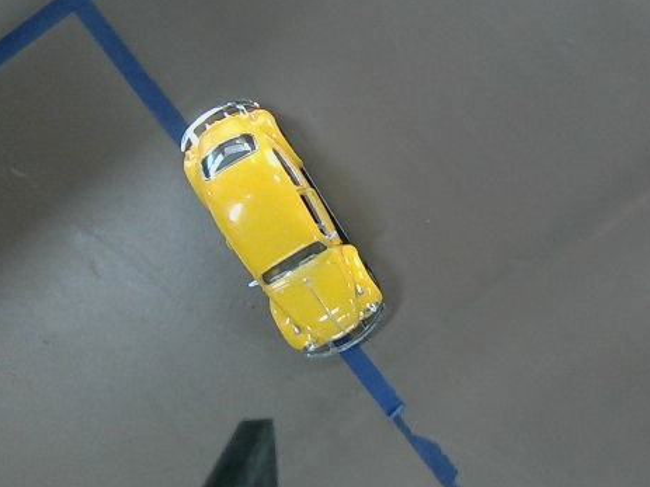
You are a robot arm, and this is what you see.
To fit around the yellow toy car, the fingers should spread forty-five millimetres.
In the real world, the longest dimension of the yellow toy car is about one hundred thirty-three millimetres.
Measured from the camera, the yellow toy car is two hundred seventy-eight millimetres away.
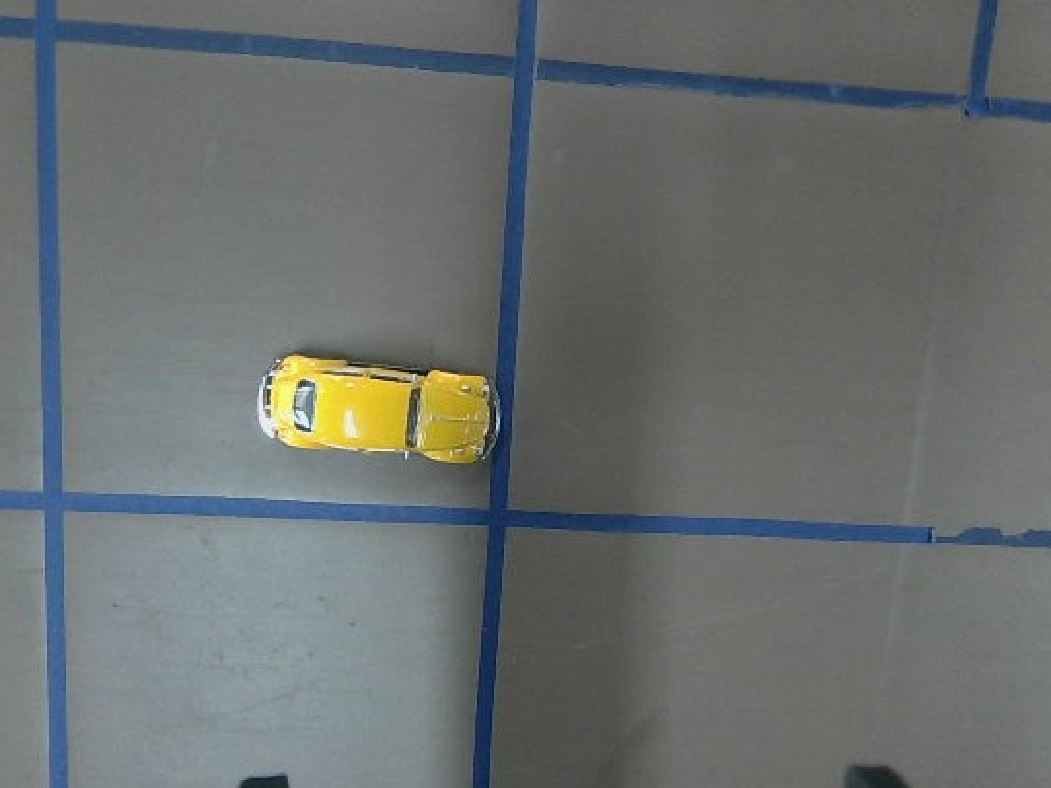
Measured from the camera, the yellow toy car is four hundred fifty-four millimetres away.
